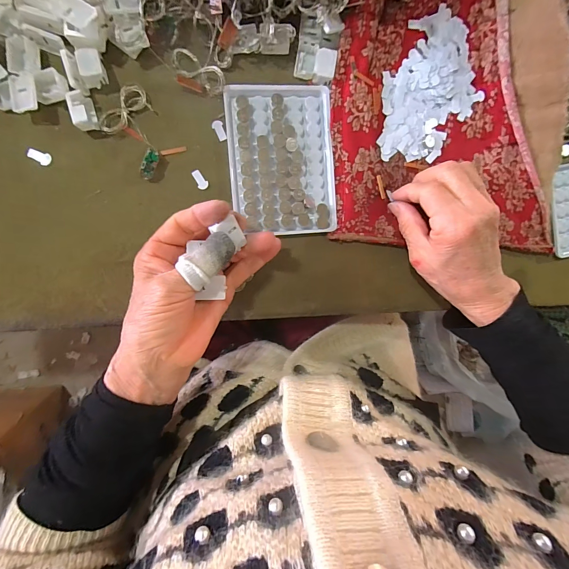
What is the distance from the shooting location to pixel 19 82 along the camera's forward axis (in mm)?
242

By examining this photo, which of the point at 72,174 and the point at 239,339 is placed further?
the point at 239,339

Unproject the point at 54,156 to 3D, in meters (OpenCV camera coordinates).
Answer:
(-0.191, -0.106, 0.261)

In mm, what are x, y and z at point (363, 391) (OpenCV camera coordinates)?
(65, 88, 255)

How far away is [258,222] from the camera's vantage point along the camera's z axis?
0.283m

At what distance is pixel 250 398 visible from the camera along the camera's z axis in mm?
300

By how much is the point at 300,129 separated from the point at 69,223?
215 mm

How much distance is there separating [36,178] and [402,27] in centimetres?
33.9

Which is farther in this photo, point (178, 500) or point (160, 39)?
point (160, 39)

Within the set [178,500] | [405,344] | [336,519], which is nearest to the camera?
[336,519]

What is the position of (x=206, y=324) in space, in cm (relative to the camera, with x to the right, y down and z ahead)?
(-5.9, 3.0, 23.9)

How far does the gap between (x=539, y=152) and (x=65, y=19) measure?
1.348 ft

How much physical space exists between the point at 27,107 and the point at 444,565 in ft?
1.277

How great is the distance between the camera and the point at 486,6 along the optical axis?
0.275m

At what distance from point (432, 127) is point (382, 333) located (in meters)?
0.233

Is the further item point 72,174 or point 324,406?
point 72,174

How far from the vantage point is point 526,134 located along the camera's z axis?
29.3 centimetres

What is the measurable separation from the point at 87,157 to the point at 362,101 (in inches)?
9.51

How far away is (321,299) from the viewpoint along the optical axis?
0.983 feet

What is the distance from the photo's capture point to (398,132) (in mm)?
287

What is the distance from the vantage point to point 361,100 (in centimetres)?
27.4

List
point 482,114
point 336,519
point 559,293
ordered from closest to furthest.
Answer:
point 336,519 → point 482,114 → point 559,293

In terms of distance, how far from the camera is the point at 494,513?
0.165 meters
